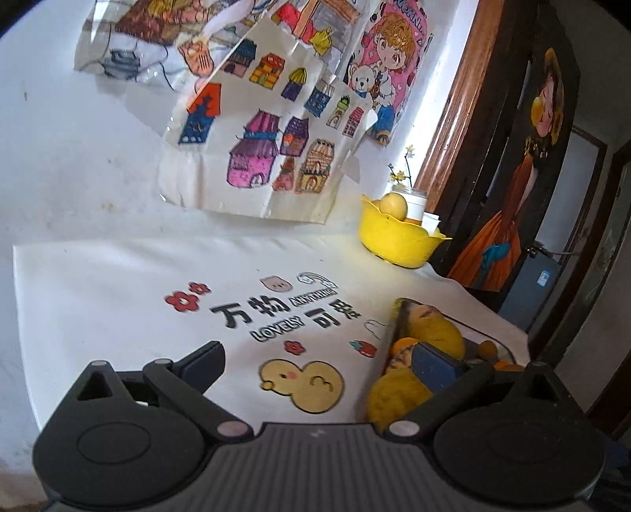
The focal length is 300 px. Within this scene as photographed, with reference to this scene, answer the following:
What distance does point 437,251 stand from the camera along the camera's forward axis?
0.889 m

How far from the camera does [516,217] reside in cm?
103.7

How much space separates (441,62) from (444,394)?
832mm

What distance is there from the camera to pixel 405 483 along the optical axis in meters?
0.041

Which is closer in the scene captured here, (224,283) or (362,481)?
(362,481)

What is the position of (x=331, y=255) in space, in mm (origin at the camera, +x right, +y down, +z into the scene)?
(23, -32, 507)

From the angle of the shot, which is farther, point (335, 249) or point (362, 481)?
point (335, 249)

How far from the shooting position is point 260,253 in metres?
0.403

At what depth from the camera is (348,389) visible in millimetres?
220

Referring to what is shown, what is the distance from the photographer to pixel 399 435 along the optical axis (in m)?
0.054

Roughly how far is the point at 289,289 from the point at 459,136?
1.922 ft

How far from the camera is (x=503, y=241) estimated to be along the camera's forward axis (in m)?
1.072

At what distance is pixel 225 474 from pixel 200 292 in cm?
24.0

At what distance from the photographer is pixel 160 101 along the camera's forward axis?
0.238m

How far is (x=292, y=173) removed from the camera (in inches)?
17.40

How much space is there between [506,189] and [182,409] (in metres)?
1.183

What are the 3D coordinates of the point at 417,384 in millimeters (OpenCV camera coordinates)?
(60, 67, 162)

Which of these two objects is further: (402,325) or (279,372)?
(402,325)

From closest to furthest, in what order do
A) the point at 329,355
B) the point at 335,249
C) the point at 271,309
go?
the point at 329,355 < the point at 271,309 < the point at 335,249

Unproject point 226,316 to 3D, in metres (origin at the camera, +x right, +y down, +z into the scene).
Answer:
(-0.080, 0.038, 0.247)

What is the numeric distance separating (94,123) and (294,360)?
297 millimetres

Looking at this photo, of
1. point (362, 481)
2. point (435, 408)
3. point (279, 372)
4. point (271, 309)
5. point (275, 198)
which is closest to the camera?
point (362, 481)

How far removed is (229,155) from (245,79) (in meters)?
0.102
